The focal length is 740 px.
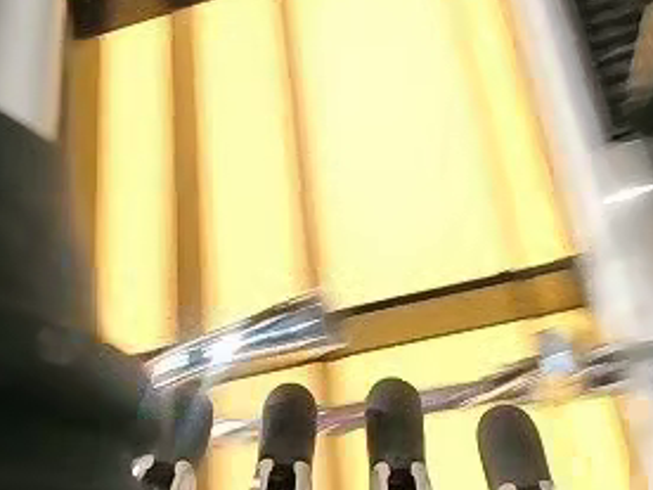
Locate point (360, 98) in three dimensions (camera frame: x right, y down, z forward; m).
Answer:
(0.042, -0.178, 0.895)

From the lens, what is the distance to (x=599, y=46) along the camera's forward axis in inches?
25.66

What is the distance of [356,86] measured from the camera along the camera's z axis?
905 mm

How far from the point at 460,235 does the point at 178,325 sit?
333mm

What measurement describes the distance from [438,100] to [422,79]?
0.127 feet

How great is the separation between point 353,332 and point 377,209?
0.476 feet

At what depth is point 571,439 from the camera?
682mm

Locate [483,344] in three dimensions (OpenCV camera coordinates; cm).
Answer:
(15.7, 10.0, 73.2)

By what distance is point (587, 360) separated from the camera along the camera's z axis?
574mm

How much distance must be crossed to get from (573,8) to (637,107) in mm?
121

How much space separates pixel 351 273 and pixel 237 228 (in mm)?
161

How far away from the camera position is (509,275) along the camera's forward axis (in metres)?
0.732

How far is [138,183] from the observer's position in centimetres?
94.9

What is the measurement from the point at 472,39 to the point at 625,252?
0.384 meters

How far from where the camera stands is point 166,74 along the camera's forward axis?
1.019 metres

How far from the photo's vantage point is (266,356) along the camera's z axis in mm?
516

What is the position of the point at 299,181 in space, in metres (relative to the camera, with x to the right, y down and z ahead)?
(-0.032, -0.076, 0.871)

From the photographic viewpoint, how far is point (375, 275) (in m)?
0.786
